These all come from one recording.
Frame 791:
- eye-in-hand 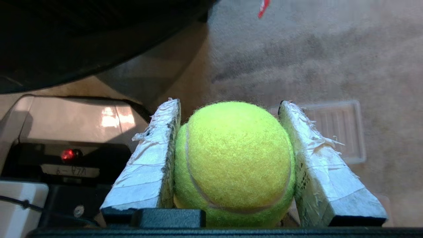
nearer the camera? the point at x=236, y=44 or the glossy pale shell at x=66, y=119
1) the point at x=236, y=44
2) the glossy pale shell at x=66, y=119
2
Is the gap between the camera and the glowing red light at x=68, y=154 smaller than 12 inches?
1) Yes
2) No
2
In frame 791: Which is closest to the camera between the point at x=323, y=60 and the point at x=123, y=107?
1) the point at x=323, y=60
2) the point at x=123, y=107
2
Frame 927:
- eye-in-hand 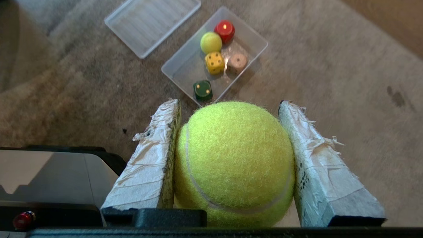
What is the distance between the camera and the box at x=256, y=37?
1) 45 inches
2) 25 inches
2
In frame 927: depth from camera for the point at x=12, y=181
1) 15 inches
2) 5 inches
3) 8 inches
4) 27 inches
1
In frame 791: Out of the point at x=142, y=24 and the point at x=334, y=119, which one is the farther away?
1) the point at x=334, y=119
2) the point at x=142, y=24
1
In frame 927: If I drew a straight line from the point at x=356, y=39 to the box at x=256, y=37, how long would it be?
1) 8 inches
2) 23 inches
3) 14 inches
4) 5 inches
3
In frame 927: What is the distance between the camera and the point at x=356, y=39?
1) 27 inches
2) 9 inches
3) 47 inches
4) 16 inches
1
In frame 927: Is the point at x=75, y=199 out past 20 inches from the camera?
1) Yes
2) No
2
